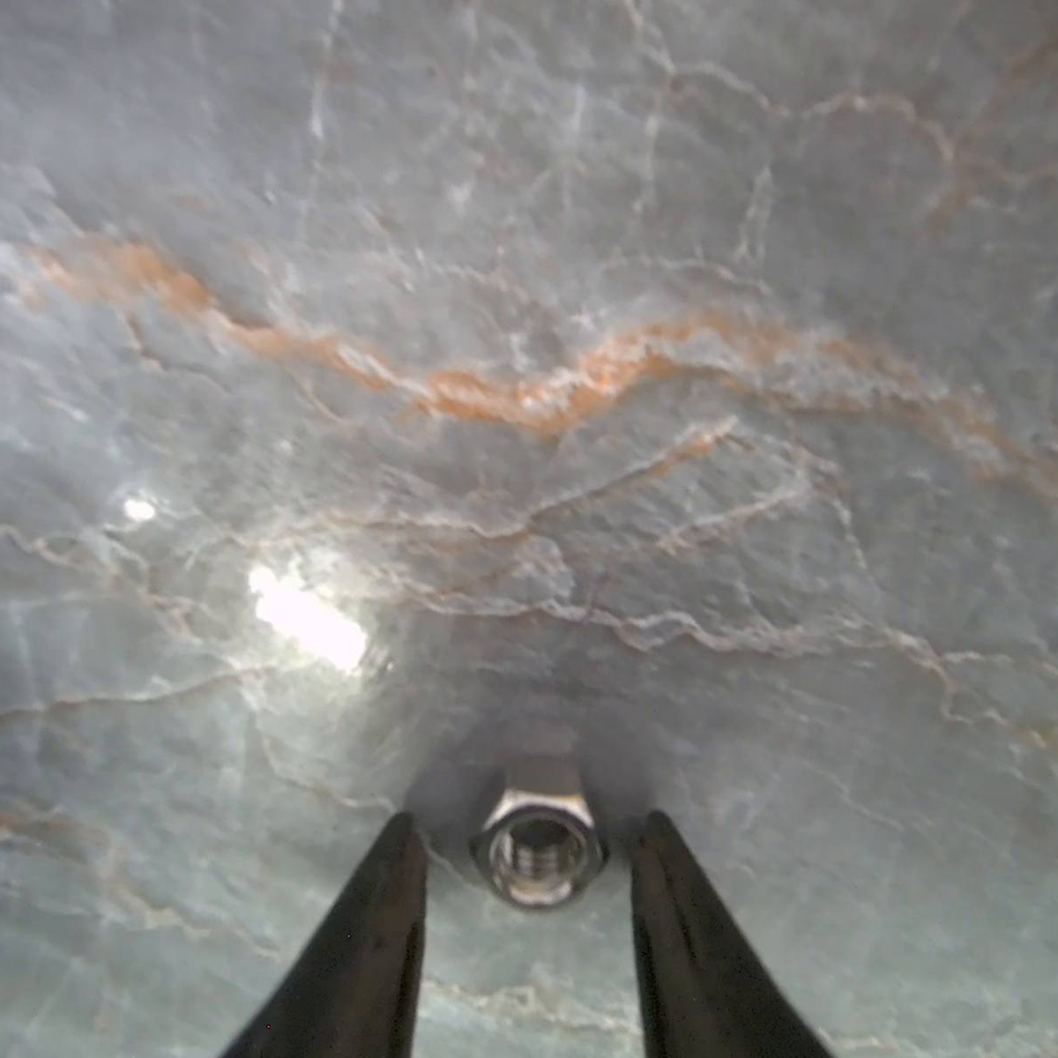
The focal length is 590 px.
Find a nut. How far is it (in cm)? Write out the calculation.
Pixel: (539, 850)
Opposite edges: (508, 764), (558, 905)
Size in pixels = sqrt((558 - 508)^2 + (905 - 764)^2) = 150 px
Physical size: about 2.2 cm
Depth = focal length * physical size / size in pixels = 590 * 2.2 / 150 = 8.7 cm
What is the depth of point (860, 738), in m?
0.091
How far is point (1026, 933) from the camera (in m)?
0.098
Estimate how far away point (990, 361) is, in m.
0.079
